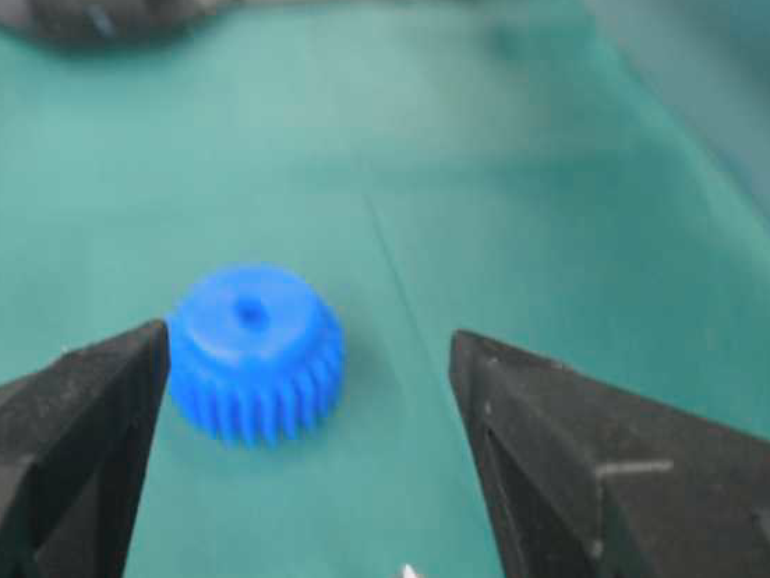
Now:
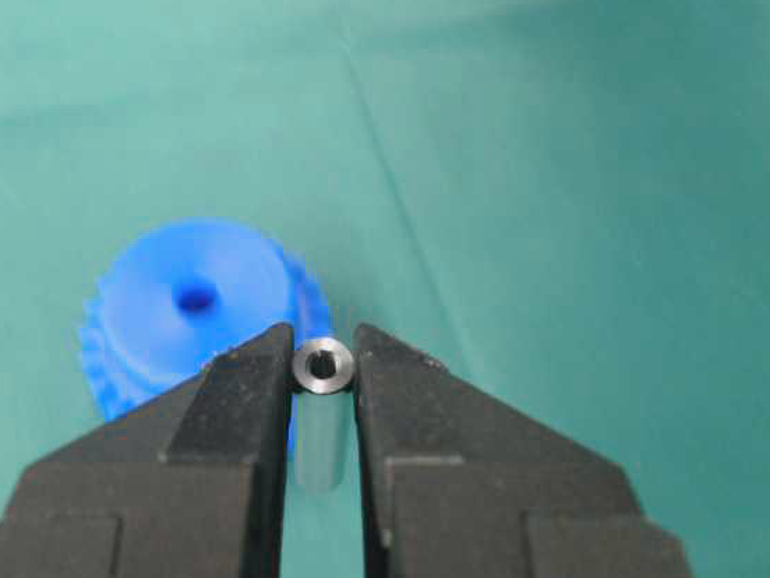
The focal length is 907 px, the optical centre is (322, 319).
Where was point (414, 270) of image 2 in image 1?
[405, 322]
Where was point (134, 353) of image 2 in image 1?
[205, 340]
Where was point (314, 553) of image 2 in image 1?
[320, 496]
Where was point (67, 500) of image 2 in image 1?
on the gripper
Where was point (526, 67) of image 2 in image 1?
[497, 197]
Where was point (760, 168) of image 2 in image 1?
[665, 272]
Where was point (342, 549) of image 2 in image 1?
[341, 495]
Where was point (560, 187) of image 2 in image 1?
[516, 276]
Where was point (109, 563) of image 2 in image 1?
on the gripper
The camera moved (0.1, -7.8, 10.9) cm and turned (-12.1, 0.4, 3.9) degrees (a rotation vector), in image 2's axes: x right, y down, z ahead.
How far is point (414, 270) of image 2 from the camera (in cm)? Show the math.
Same point in image 1: (405, 322)
Lens distortion: small
Without the rotation = (405, 322) rotated by (12.1, -0.4, -3.9) degrees = (394, 122)
Shift in y = 122 − 270 = -148 px
Pixels from centre = 122 − 319 = -197 px
Depth = (focal length × move down − pixels from centre × move ahead) / shift = (907 × (-7.8) − (-197) × 10.9) / (-148) = (-7074.6 − (-2147.3)) / (-148) = -4927.3 / (-148) = 33.3 cm
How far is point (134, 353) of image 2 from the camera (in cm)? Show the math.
Same point in image 1: (205, 340)
Lens distortion: small
Without the rotation = (205, 340) rotated by (12.1, -0.4, -3.9) degrees = (192, 155)
Shift in y = 155 − 353 = -198 px
Pixels from centre = 155 − 319 = -164 px
Depth = (focal length × move down − pixels from centre × move ahead) / shift = (907 × (-7.8) − (-164) × 10.9) / (-198) = (-7074.6 − (-1787.6)) / (-198) = -5287 / (-198) = 26.7 cm
